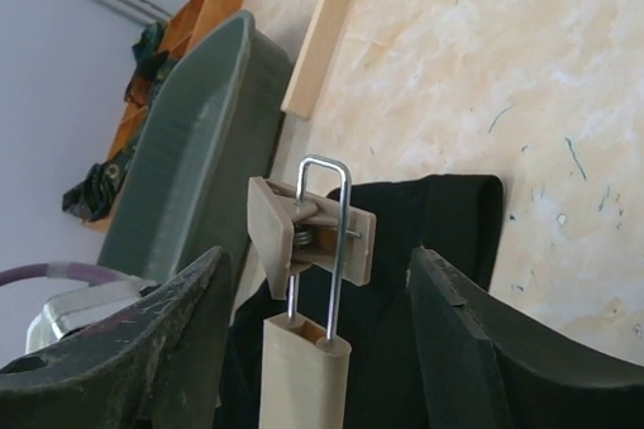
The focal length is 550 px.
(1) Compared with the jaws, is the cloth at (x=439, y=213) on the left or the right?
Solution: right
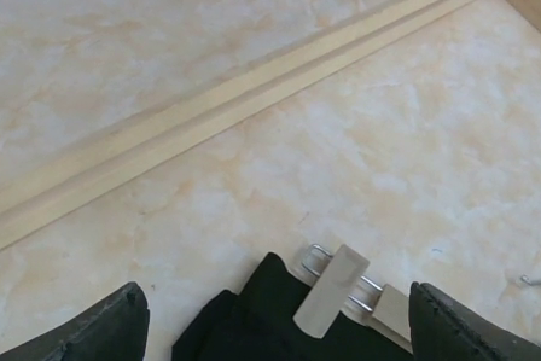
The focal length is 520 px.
(2) Compared with the jaws, is the hook at (x=527, y=280) on the left or the right?
Solution: right
